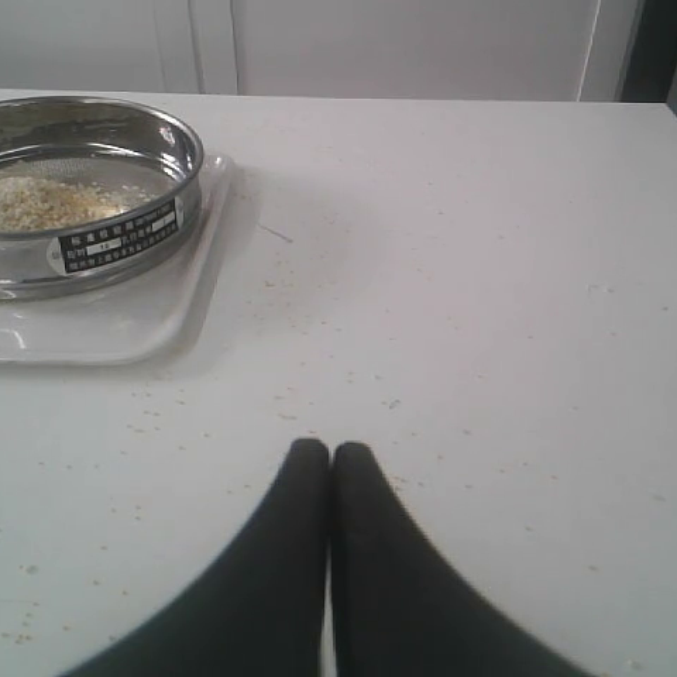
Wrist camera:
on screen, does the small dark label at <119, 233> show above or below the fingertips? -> Above.
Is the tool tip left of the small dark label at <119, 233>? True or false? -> False.
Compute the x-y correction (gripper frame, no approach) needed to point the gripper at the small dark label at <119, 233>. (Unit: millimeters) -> Left by 122 millimeters, down by 32 millimeters.
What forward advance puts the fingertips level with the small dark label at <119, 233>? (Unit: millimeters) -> 304 millimeters.
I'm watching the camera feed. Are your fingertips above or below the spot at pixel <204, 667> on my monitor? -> Above.
